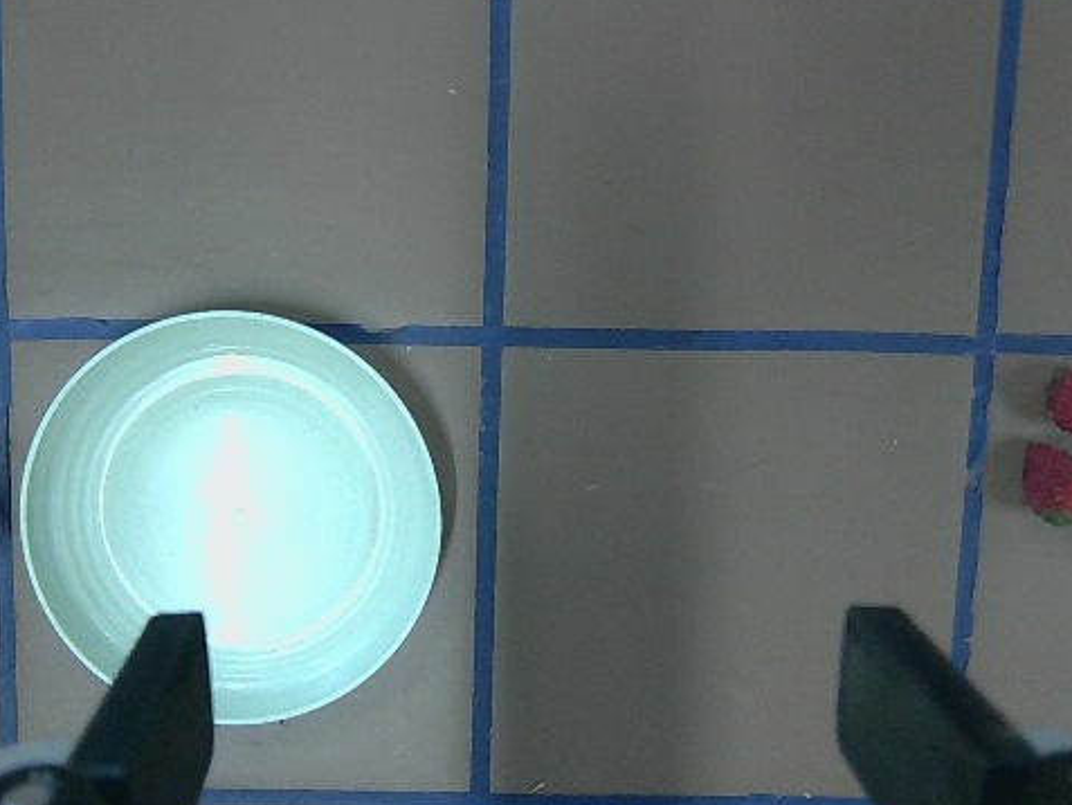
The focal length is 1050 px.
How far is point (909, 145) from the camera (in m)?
0.500
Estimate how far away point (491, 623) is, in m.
0.525
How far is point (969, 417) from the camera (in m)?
0.514
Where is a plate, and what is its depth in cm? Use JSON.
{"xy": [228, 471], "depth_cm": 51.2}
